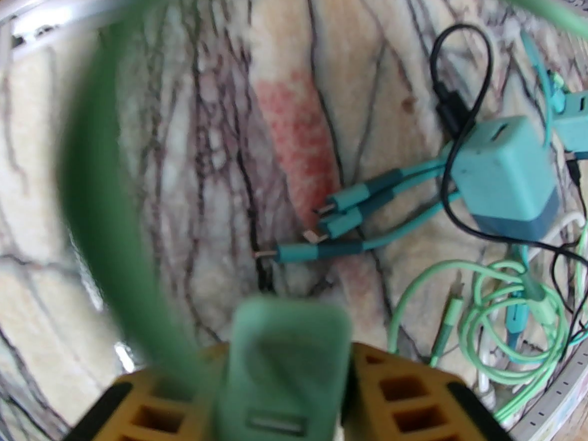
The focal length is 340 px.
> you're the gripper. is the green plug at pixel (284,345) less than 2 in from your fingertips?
yep
